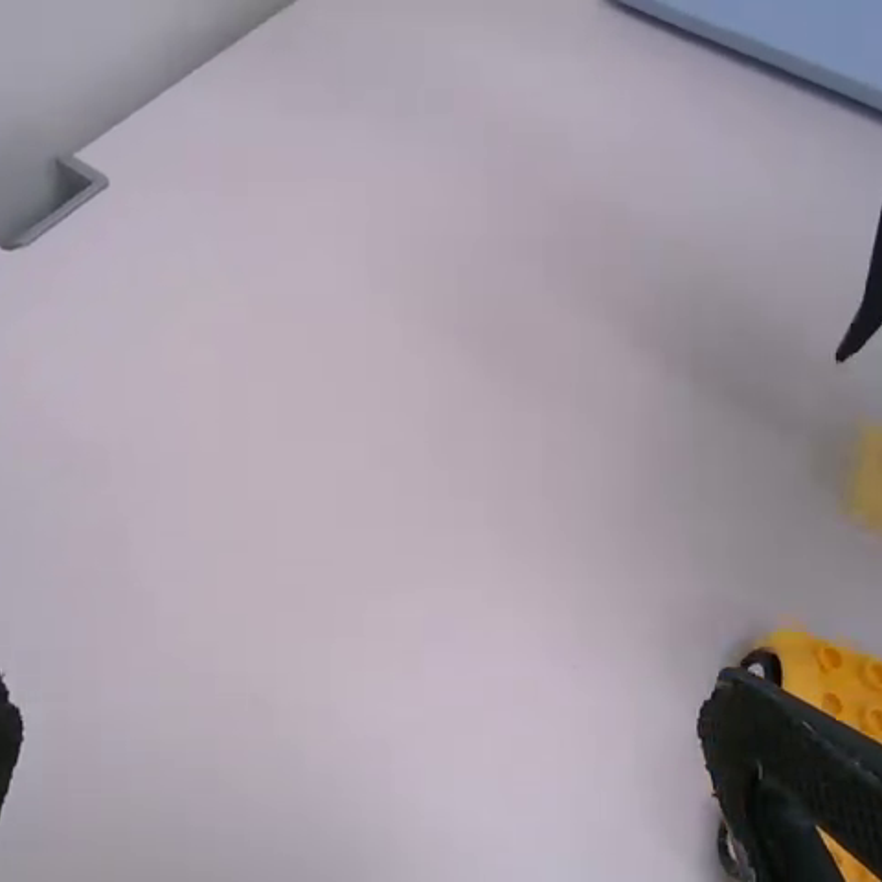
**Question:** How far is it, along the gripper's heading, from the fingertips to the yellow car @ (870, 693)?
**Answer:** 10.8 centimetres.

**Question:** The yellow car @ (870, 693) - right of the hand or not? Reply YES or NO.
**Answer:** YES.

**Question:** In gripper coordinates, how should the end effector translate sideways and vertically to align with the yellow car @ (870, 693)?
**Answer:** Right 17.3 centimetres, then down 10.6 centimetres.

